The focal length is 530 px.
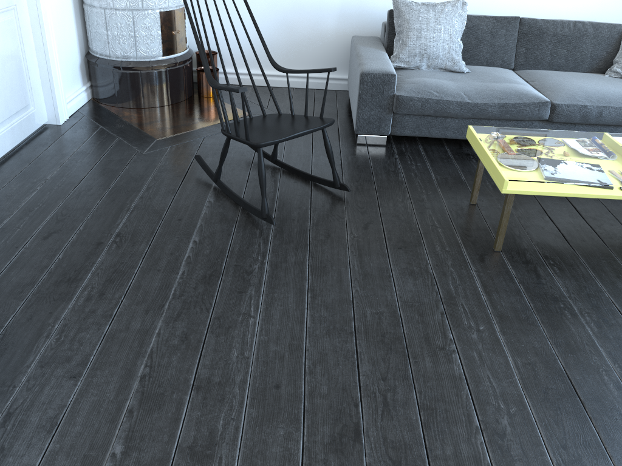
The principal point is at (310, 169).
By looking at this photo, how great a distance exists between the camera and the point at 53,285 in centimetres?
204

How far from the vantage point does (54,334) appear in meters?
1.82

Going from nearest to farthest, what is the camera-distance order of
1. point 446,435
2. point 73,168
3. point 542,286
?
point 446,435, point 542,286, point 73,168

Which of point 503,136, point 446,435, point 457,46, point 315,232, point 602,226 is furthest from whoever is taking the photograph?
point 503,136

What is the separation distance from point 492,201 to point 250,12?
1627 mm

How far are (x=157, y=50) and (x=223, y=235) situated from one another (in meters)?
1.85

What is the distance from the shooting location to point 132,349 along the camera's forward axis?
1780 mm

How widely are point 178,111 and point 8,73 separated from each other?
111cm

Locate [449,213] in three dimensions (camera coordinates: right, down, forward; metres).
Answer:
(0.70, 0.22, 2.69)

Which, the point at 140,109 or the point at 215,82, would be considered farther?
the point at 140,109

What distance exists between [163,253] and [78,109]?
194cm

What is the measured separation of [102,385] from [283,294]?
0.71m

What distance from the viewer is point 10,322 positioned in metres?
1.86

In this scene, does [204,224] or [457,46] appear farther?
[457,46]

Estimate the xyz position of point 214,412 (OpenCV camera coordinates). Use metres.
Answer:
(-0.29, 0.72, 1.57)

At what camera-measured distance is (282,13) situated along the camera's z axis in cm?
418

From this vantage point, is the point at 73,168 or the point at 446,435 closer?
the point at 446,435

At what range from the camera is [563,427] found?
1588 millimetres

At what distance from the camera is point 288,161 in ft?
10.3

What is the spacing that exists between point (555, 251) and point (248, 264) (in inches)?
54.5

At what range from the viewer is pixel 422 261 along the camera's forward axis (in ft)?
7.57

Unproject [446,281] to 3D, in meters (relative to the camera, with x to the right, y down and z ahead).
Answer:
(0.55, 0.46, 2.19)

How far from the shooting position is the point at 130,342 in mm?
1806
